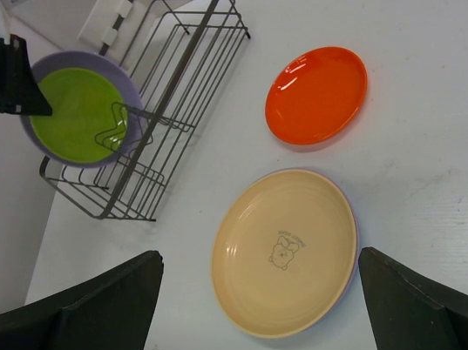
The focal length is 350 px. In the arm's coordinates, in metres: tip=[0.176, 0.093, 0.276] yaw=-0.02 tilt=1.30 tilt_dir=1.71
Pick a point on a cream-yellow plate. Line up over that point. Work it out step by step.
Cream-yellow plate: at (284, 254)
Spot straight below the gripper: (393, 309)
Gap right in the image ≈ -0.112 m
Gap up in the image ≈ 0.068 m
Image right, in the arm's axes = (cos(yaw), sin(yaw)) = (cos(-0.02), sin(-0.02)) = (1.000, -0.020)
Image up, in the arm's axes = (-sin(yaw), cos(yaw)) = (0.020, 1.000)
Move = gap right × image right + gap up × image up = -0.112 × (1.000, -0.020) + 0.068 × (0.020, 1.000) = (-0.111, 0.070) m
Target = tip + move = (0.176, 0.093) + (-0.111, 0.070) = (0.065, 0.163) m
Length of the move = √((-0.111)² + 0.070²) = 0.131 m
Already lined up (within 0.02 m)? 0.131 ≥ 0.02, so no
